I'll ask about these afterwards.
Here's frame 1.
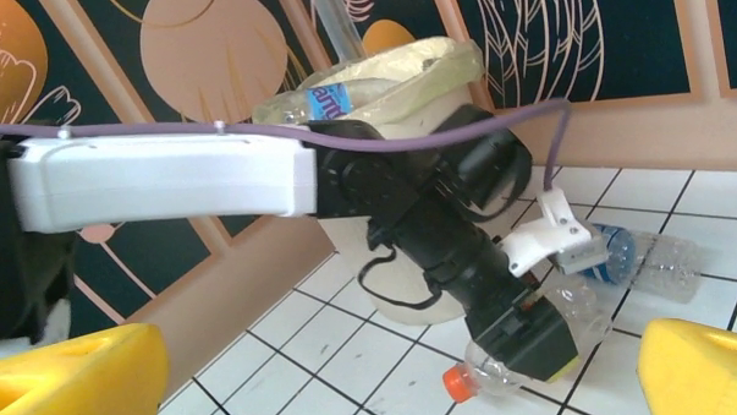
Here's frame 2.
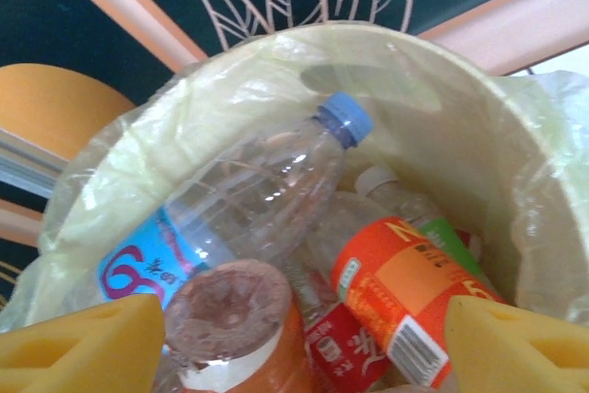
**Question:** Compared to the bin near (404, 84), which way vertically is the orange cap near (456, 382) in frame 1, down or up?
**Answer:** down

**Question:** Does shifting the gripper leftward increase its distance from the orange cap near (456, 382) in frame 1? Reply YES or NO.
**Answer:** YES.

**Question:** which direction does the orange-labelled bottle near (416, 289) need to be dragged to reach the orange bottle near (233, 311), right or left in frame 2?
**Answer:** left

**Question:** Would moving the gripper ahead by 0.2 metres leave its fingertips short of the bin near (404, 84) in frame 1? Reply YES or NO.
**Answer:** YES.

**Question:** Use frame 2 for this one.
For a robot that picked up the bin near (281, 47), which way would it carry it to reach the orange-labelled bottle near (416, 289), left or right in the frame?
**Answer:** right

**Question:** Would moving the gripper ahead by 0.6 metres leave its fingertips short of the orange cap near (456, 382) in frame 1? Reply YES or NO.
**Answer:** NO.

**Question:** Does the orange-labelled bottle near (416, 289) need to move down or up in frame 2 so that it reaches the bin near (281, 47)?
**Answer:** up

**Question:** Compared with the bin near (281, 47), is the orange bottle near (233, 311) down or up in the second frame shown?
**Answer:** down

